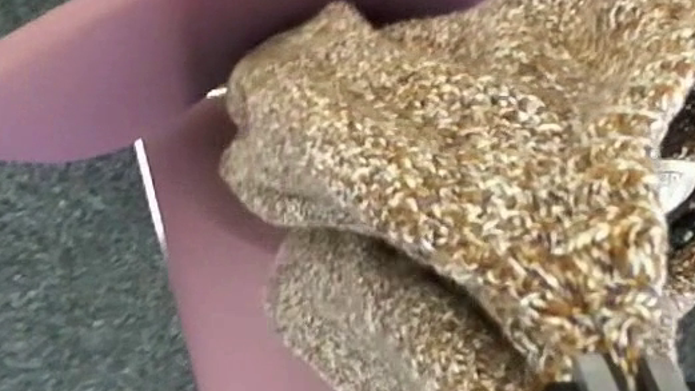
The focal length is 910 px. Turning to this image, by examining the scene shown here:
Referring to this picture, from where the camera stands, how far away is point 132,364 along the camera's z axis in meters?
1.399

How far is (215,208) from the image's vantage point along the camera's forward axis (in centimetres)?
85.4

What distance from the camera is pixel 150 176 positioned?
0.864 metres

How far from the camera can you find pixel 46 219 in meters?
1.369

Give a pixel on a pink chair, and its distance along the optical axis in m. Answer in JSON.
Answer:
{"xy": [212, 226], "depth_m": 0.860}

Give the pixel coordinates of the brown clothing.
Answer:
(460, 136)

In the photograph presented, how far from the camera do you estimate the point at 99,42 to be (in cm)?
52.8

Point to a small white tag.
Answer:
(678, 183)

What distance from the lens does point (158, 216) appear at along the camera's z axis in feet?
2.865

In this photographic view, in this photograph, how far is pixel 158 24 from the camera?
0.538 m

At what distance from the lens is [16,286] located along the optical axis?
1.392 metres
